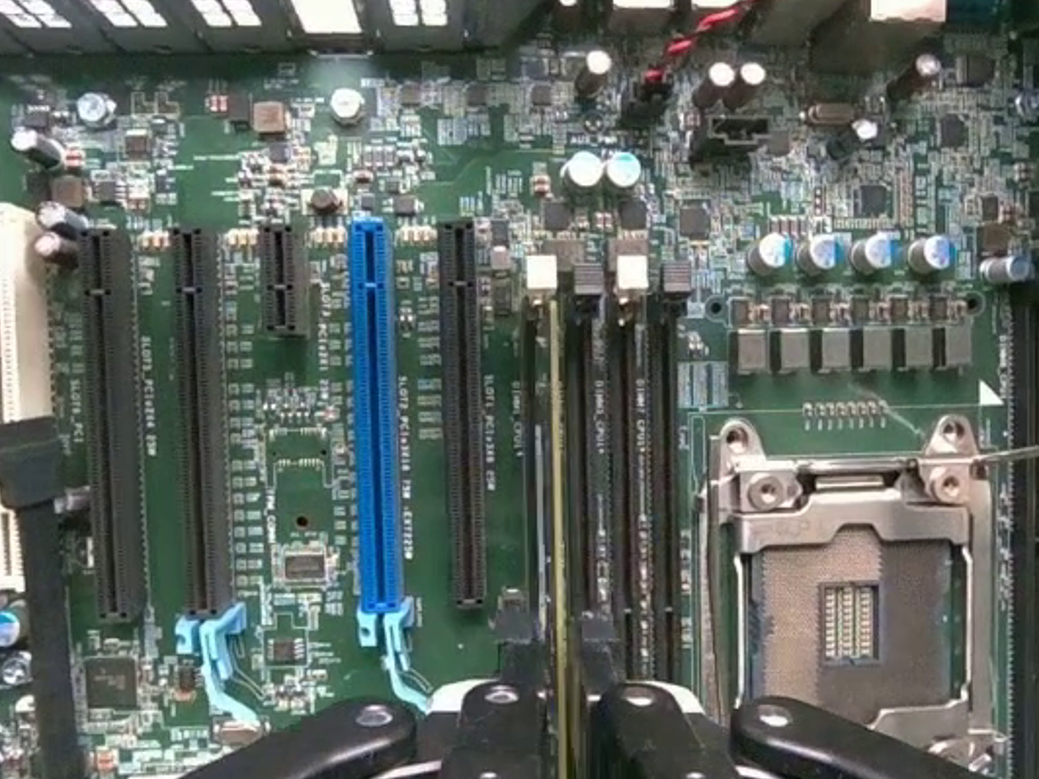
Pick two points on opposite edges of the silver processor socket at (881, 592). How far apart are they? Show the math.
Actual span ≈ 7.2 cm
Edges: (716, 601), (993, 587)
Span in pixels = √((993 - 716)² + (601 - 587)²) = 277 px
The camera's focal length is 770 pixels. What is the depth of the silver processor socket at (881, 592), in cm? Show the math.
Distance = focal length × actual span / span in pixels = 770 × 7.2 / 277 = 20.0 cm
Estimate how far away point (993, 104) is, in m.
0.192
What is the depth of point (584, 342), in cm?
18.3
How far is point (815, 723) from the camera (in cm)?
9.8
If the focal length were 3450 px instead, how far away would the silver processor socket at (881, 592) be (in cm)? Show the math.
Distance = focal length × actual span / span in pixels = 3450 × 7.2 / 277 = 89.7 cm
